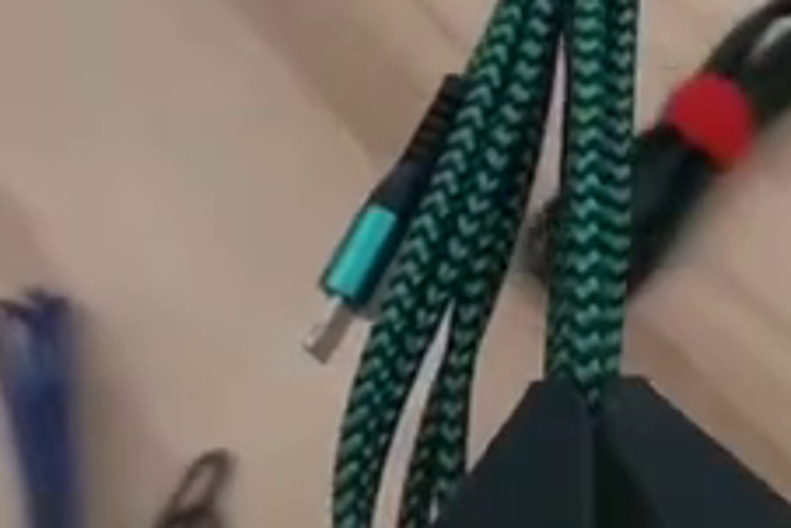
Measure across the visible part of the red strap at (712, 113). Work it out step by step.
True size ~ 2.7 cm
Edges: (684, 85), (748, 149)
Size in pixels = sqrt((748 - 684)**2 + (149 - 85)**2) = 91 px
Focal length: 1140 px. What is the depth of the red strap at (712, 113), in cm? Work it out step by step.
Distance from the camera = focal length * true size / size in pixels = 1140 * 2.7 / 91 = 33.8 cm
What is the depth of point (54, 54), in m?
0.442
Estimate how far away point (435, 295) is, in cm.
11.9
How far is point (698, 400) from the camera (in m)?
0.320
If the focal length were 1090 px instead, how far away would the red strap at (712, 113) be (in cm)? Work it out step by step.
Distance from the camera = focal length * true size / size in pixels = 1090 * 2.7 / 91 = 32.3 cm
